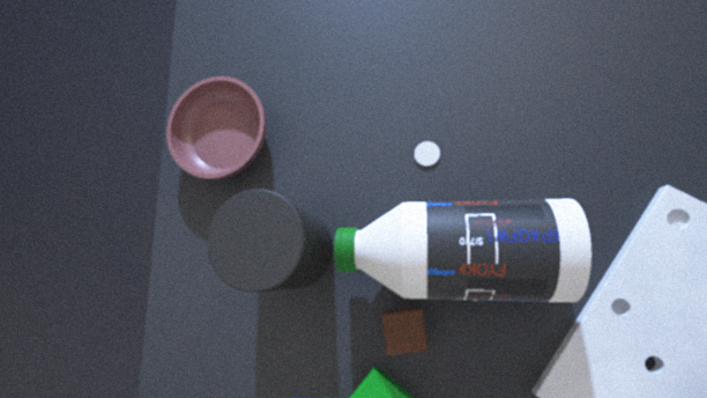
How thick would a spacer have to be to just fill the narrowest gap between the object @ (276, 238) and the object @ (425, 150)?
Around 8.5 centimetres.
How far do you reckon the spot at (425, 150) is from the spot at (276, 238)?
Around 13.8 centimetres.
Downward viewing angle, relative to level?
Around 75°.
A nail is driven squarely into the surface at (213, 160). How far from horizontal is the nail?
Around 89°.
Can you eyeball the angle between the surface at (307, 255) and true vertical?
Around 0°.
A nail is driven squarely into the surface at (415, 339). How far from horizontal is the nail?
Around 90°.
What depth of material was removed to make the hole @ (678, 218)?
Around 0.4 centimetres.
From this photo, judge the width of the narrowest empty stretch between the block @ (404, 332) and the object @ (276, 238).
Around 5.3 centimetres.
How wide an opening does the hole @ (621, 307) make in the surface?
Around 1.1 centimetres.
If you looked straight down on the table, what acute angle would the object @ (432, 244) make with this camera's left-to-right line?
Around 1°.
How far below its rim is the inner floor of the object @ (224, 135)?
Around 1.7 centimetres.
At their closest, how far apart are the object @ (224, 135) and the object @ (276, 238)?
Around 4.2 centimetres.
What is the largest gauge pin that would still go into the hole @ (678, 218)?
Around 1.3 centimetres.
